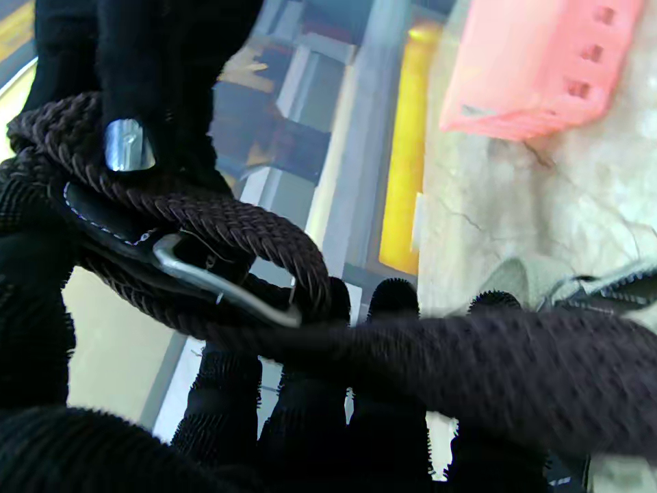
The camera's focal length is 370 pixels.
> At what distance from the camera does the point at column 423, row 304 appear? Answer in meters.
0.52 m from the camera.
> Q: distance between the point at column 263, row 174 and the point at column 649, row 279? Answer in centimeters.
Roughly 46 cm in a straight line.
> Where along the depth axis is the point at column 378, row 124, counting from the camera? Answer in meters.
Roughly 0.69 m.
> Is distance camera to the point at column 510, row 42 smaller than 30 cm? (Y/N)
N
